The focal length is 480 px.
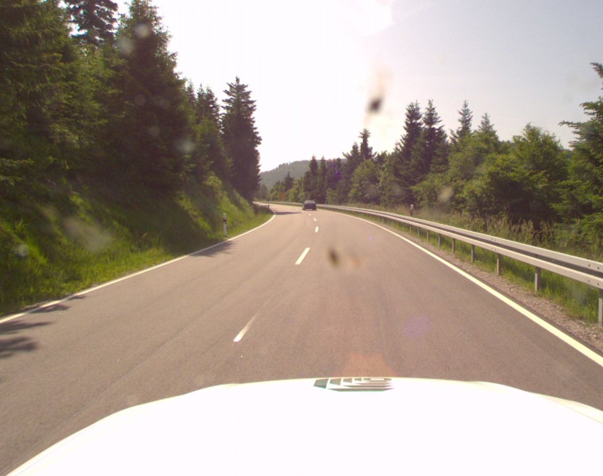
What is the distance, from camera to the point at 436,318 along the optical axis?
239 inches

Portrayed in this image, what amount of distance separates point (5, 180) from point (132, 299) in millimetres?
6932

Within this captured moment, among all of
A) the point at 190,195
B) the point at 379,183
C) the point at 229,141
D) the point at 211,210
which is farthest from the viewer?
the point at 379,183

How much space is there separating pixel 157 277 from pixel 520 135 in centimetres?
2571

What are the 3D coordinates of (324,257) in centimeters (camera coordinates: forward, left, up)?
(1278, -67, -50)

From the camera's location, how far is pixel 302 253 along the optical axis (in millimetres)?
14006

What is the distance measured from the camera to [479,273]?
971cm

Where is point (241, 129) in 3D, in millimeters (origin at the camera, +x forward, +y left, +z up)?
(62931, 7682, 14216)

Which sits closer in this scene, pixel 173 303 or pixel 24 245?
pixel 173 303

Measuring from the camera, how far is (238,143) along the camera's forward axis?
61.7 meters

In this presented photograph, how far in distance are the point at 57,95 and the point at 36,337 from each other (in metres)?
10.8

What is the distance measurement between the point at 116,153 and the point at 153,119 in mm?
2212

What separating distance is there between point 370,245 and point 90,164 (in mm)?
11552

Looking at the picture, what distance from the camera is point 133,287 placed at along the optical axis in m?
9.60

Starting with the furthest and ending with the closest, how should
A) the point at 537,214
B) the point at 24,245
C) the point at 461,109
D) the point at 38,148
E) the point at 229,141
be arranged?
the point at 229,141
the point at 461,109
the point at 537,214
the point at 38,148
the point at 24,245

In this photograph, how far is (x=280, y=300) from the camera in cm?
748

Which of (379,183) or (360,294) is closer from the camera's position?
(360,294)

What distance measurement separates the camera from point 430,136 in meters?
48.6

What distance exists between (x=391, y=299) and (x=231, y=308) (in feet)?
7.86

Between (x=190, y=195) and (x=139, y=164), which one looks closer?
(x=139, y=164)

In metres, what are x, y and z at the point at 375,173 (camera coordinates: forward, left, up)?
(70.62, -11.35, 9.60)

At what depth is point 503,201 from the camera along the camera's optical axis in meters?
28.5

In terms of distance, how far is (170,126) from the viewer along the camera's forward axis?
2281 centimetres
